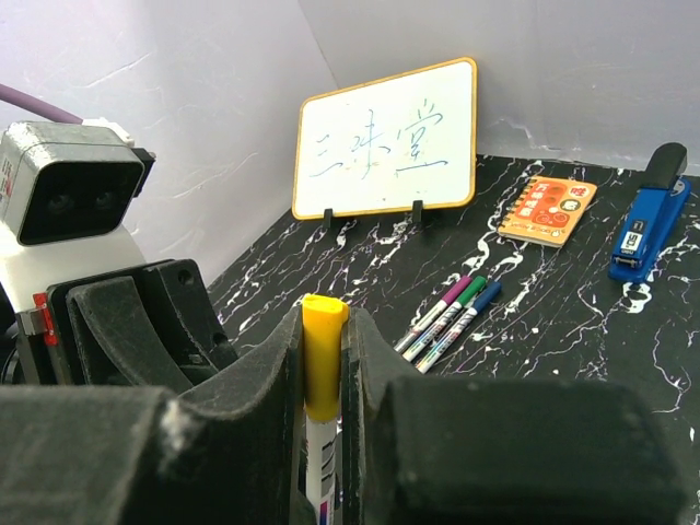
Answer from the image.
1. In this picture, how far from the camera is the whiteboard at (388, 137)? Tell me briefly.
Around 63.3 cm.
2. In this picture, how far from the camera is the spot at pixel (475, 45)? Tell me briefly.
Around 57.1 cm.
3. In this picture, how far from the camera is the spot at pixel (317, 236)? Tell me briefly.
Around 69.3 cm.
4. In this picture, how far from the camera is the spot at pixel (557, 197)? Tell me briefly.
Around 51.6 cm.
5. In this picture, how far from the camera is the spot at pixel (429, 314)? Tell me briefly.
Around 47.8 cm.
